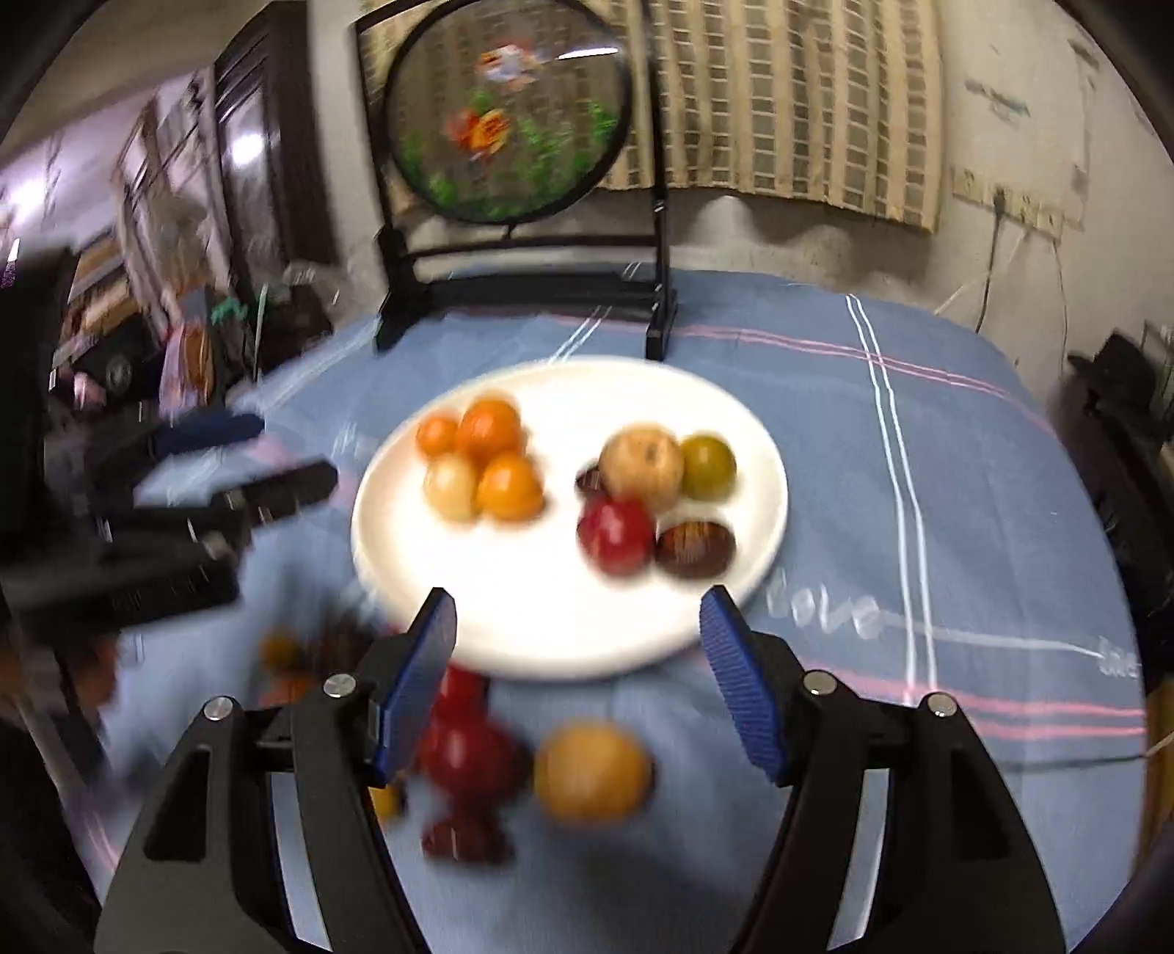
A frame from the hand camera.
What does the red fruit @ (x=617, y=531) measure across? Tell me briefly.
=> 0.038 m, roughly.
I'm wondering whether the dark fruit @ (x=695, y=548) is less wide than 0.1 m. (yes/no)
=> Yes.
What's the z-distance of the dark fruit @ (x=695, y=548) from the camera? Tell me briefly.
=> That's 0.209 m.
